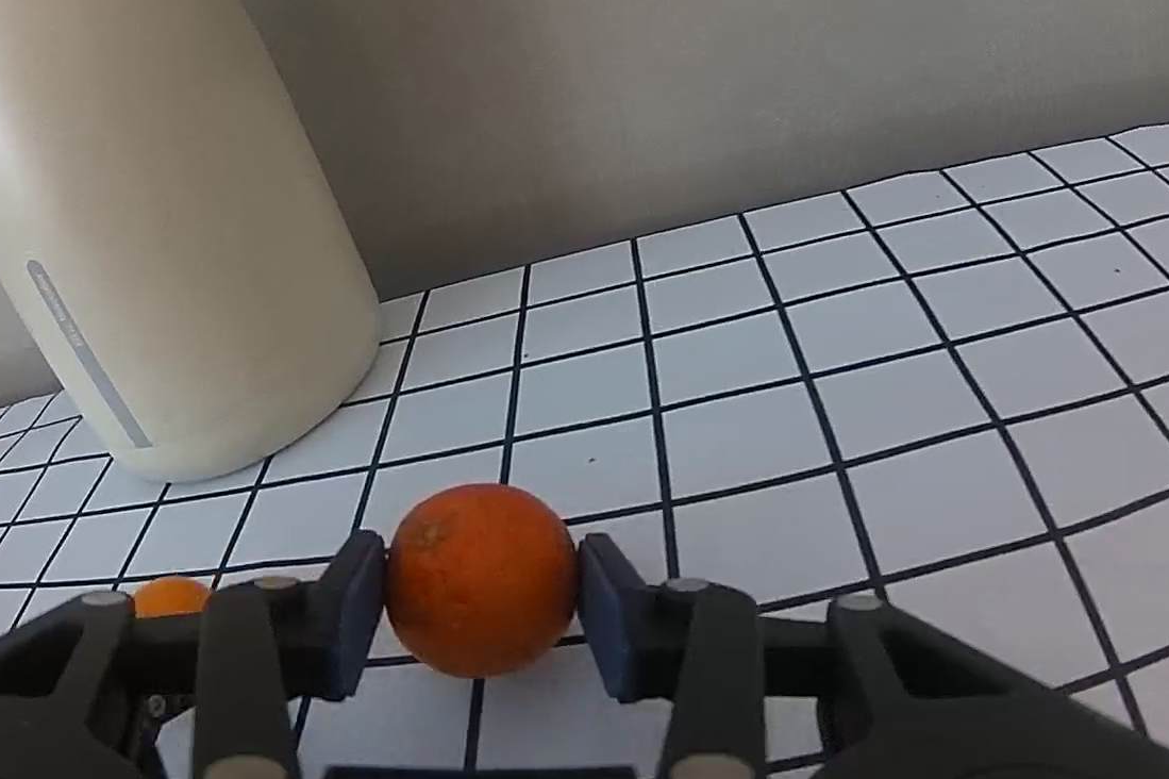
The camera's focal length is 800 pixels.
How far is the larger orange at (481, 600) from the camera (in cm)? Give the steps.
True span ≈ 3.3 cm
Edge pixels: (481, 484), (481, 676)
Apparent span = 676 − 484 = 192 px
Depth = focal length × true span ÷ apparent span = 800 × 3.3 ÷ 192 = 13.8 cm
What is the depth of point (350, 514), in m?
0.247
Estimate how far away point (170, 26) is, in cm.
22.6
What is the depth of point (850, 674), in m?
0.073
